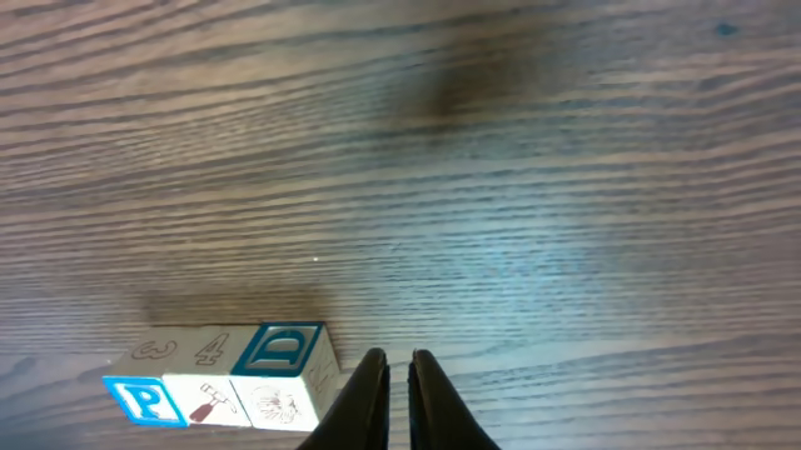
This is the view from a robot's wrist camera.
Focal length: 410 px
Question: To grasp the hammer-picture block located at [234, 375], what opening width is needed?
Answer: 3.9 cm

Question: Give me a length estimate for the hammer-picture block located at [234, 375].
Answer: 9.4 cm

